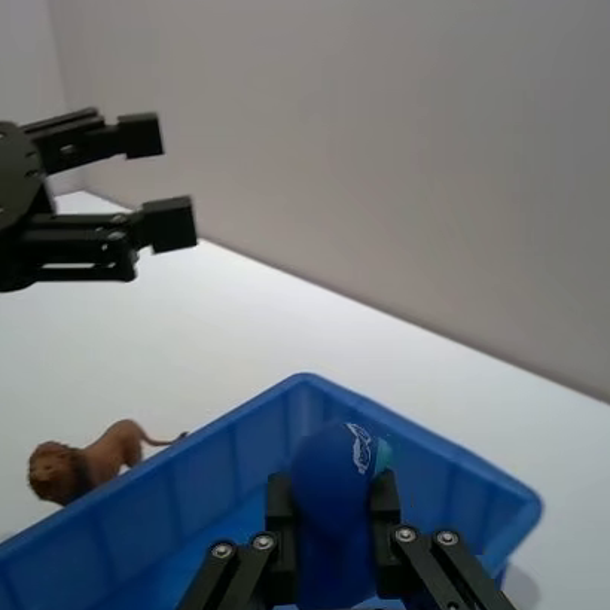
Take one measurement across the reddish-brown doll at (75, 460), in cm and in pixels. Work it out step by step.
Physical span ≈ 8.0 cm
Edge pixels: (30, 487), (139, 425)
Span in the image = sqrt((139 - 30)^2 + (487 - 425)^2) = 125 px
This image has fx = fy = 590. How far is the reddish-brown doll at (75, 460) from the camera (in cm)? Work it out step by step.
Distance from the camera = focal length * physical span / span in the image = 590 * 8.0 / 125 = 37.8 cm
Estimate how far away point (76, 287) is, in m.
0.671
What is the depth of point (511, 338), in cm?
54.0
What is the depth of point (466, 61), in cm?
46.8
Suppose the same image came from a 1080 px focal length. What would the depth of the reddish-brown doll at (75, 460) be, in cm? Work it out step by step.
Distance from the camera = focal length * physical span / span in the image = 1080 * 8.0 / 125 = 69.1 cm
